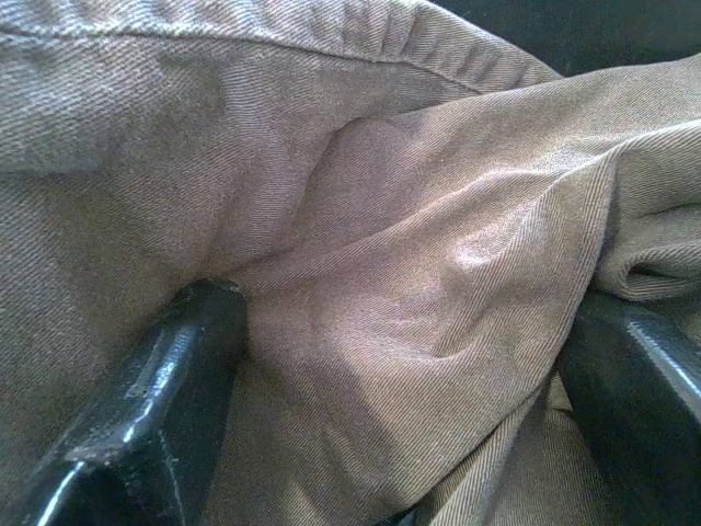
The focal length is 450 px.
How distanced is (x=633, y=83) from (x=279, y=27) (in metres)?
0.08

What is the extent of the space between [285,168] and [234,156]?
0.50 inches

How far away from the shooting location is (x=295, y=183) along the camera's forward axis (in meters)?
0.09

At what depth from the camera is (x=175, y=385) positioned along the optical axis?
0.208 ft

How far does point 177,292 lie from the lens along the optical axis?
86mm

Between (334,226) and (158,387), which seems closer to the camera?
(158,387)

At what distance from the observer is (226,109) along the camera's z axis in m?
0.07

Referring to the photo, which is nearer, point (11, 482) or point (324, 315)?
point (11, 482)

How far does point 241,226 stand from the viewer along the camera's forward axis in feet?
0.29

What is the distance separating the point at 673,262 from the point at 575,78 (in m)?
0.05

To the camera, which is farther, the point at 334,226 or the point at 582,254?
the point at 334,226

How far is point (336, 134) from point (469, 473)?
2.90 inches

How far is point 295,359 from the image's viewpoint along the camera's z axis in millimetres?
92

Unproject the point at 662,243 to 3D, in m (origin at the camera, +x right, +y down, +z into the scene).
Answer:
(0.055, -0.003, 0.079)

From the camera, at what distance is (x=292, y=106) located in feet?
0.27

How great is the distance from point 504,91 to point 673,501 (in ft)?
0.28

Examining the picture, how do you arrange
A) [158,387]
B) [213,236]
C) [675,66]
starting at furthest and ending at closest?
[675,66]
[213,236]
[158,387]

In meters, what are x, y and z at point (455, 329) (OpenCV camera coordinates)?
(0.019, 0.013, 0.086)

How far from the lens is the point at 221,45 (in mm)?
68

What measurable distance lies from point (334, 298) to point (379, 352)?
17 mm

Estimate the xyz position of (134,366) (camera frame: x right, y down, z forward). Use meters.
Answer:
(-0.033, 0.015, 0.065)

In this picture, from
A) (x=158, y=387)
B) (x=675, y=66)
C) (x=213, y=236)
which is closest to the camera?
(x=158, y=387)

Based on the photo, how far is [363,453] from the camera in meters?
0.08
